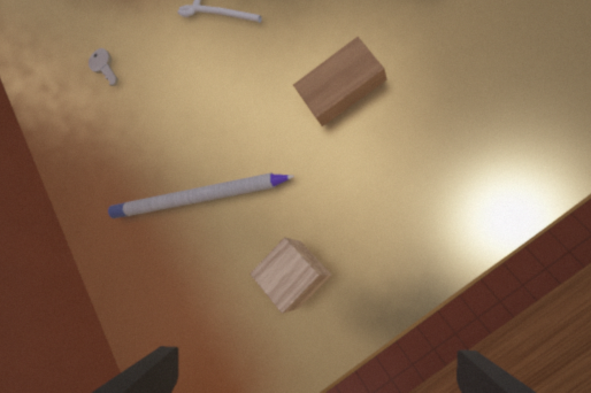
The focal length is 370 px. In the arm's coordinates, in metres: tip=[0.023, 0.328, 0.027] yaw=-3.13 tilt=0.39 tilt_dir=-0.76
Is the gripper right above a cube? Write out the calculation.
Cube: pixel (290, 275)
Going straight down, the gripper lands at: (373, 318)
Gap right in the image ≈ -0.039 m
Gap up in the image ≈ 0.023 m
Image right, in the arm's axes = (cos(yaw), sin(yaw)) = (cos(-3.13), sin(-3.13)) = (-1.000, -0.012)
Image up, in the arm's axes = (-sin(yaw), cos(yaw)) = (0.012, -1.000)
Move = gap right * image right + gap up * image up = -0.039 * (-1.000, -0.012) + 0.023 * (0.012, -1.000) = (0.039, -0.023) m
New position = tip + move = (0.023, 0.328) + (0.039, -0.023) = (0.062, 0.305) m
Length of the move = sqrt(0.039^2 + (-0.023)^2) = 0.045 m
Lined up (within 0.02 m)? 0.045 >= 0.02, so no
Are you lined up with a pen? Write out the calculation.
Pen: pixel (198, 194)
Going straight down, the gripper lands at: (373, 318)
Gap right in the image ≈ -0.113 m
Gap up in the image ≈ 0.075 m
Image right, in the arm's axes = (cos(yaw), sin(yaw)) = (cos(-3.13), sin(-3.13)) = (-1.000, -0.012)
Image up, in the arm's axes = (-sin(yaw), cos(yaw)) = (0.012, -1.000)
Move = gap right * image right + gap up * image up = -0.113 * (-1.000, -0.012) + 0.075 * (0.012, -1.000) = (0.114, -0.074) m
New position = tip + move = (0.023, 0.328) + (0.114, -0.074) = (0.137, 0.254) m
Length of the move = sqrt(0.114^2 + (-0.074)^2) = 0.136 m
Lined up (within 0.02 m)? 0.136 >= 0.02, so no
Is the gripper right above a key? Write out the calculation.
Key: pixel (102, 64)
Going straight down, the gripper lands at: (373, 318)
Gap right in the image ≈ -0.220 m
Gap up in the image ≈ 0.195 m
Image right, in the arm's axes = (cos(yaw), sin(yaw)) = (cos(-3.13), sin(-3.13)) = (-1.000, -0.012)
Image up, in the arm's axes = (-sin(yaw), cos(yaw)) = (0.012, -1.000)
Move = gap right * image right + gap up * image up = -0.220 * (-1.000, -0.012) + 0.195 * (0.012, -1.000) = (0.222, -0.192) m
New position = tip + move = (0.023, 0.328) + (0.222, -0.192) = (0.245, 0.136) m
Length of the move = sqrt(0.222^2 + (-0.192)^2) = 0.294 m
Lined up (within 0.02 m)? 0.294 >= 0.02, so no
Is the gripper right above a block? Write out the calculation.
Block: pixel (340, 81)
Going straight down, the gripper lands at: (373, 318)
Gap right in the image ≈ -0.013 m
Gap up in the image ≈ 0.140 m
Image right, in the arm's axes = (cos(yaw), sin(yaw)) = (cos(-3.13), sin(-3.13)) = (-1.000, -0.012)
Image up, in the arm's axes = (-sin(yaw), cos(yaw)) = (0.012, -1.000)
Move = gap right * image right + gap up * image up = -0.013 * (-1.000, -0.012) + 0.140 * (0.012, -1.000) = (0.015, -0.140) m
New position = tip + move = (0.023, 0.328) + (0.015, -0.140) = (0.038, 0.188) m
Length of the move = sqrt(0.015^2 + (-0.140)^2) = 0.141 m
Lined up (within 0.02 m)? 0.141 >= 0.02, so no
